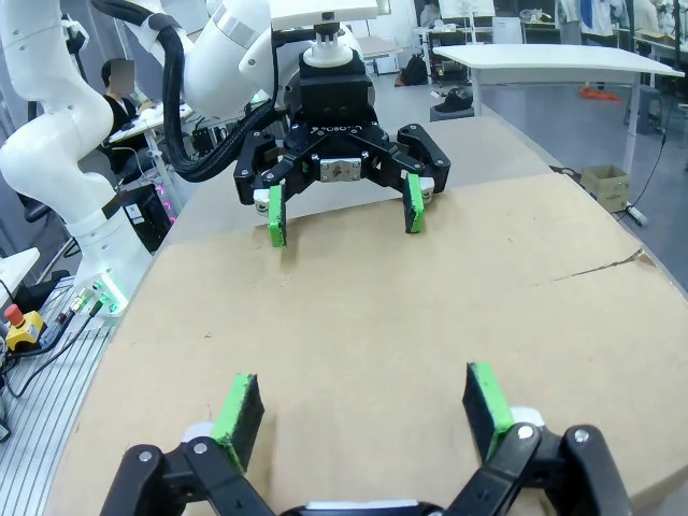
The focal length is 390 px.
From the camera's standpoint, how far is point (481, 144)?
0.61m

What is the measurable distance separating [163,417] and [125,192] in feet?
7.72

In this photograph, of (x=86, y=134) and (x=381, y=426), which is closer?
(x=381, y=426)

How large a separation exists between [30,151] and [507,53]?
165.5 centimetres

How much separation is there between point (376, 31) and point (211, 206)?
5534 mm

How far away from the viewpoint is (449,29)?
3.62m

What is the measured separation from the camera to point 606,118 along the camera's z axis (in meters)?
2.95

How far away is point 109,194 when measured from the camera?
587 millimetres

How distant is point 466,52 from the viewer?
1.43 meters

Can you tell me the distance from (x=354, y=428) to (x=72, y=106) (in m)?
0.69

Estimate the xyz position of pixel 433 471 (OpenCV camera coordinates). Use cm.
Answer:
(3.2, 7.3, 12.2)

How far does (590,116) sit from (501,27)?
5.224ft

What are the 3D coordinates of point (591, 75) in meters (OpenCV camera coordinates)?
(0.943, -0.731, 1.135)

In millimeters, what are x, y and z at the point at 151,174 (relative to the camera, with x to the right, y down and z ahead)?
(-1262, -605, 2261)

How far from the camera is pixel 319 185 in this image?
1.936 feet

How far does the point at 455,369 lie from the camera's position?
0.513ft

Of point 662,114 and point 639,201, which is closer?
point 639,201

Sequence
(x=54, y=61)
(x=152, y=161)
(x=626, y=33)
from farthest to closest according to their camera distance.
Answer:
(x=626, y=33) → (x=152, y=161) → (x=54, y=61)

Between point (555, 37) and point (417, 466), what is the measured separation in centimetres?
652.8

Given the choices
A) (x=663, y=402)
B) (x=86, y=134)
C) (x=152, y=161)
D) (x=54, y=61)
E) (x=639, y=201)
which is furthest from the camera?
(x=152, y=161)

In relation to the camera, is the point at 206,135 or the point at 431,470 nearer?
the point at 431,470

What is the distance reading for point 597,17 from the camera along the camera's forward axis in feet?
11.09

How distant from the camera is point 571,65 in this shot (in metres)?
1.12
